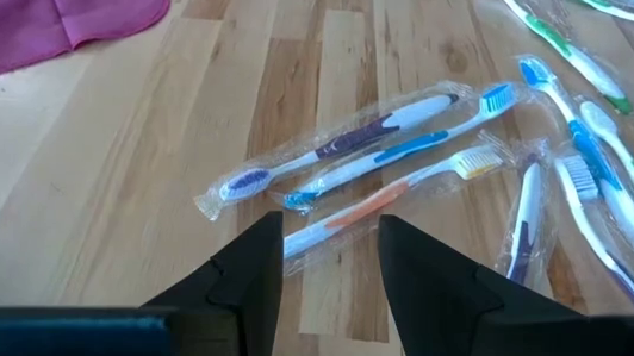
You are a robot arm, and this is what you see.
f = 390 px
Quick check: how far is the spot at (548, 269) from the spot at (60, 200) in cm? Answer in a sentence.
They're about 27.9 cm apart.

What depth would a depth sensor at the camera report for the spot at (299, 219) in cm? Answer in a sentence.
The spot at (299, 219) sits about 22.0 cm away.

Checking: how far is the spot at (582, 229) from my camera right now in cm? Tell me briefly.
Looks like 22.3 cm.

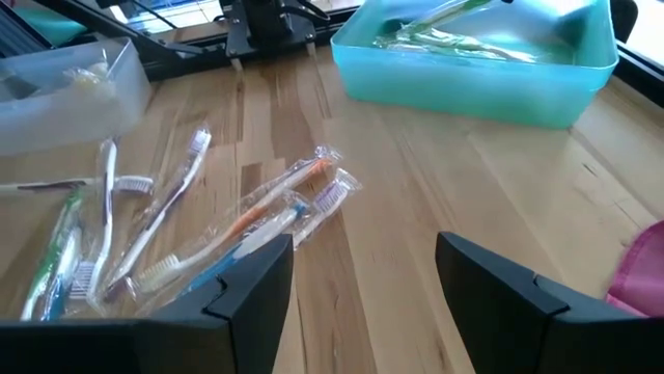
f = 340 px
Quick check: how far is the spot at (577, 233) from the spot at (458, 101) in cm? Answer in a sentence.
They're about 16.0 cm apart.

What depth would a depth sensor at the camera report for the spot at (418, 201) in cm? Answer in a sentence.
The spot at (418, 201) sits about 28.2 cm away.

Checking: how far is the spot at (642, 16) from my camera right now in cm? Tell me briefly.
Looks like 42.9 cm.

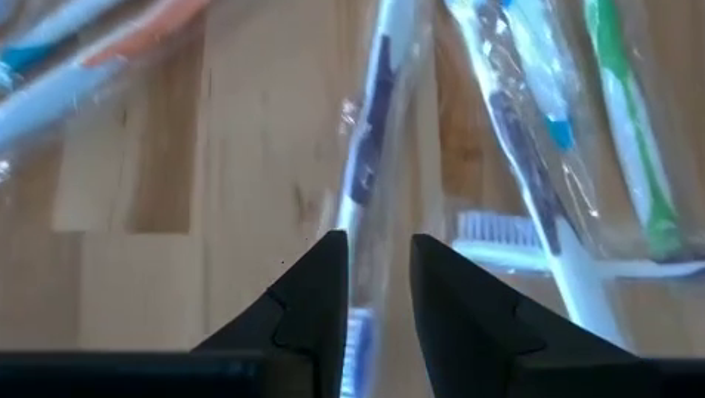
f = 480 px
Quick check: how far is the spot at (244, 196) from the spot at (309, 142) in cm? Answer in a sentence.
They're about 2.9 cm apart.

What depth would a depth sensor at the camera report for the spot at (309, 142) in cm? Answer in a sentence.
The spot at (309, 142) sits about 16.8 cm away.

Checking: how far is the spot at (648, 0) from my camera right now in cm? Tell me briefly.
Looks like 20.3 cm.

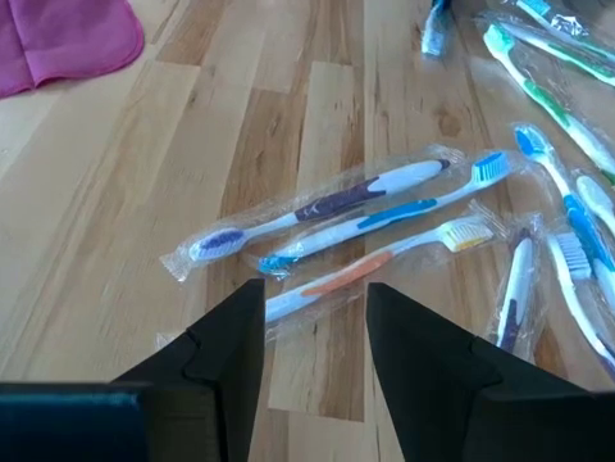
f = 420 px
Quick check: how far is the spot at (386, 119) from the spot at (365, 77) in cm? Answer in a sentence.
They're about 5.4 cm apart.

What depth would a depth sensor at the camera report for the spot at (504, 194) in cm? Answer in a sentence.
The spot at (504, 194) sits about 28.2 cm away.

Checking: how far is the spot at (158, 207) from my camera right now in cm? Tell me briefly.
Looks like 24.1 cm.

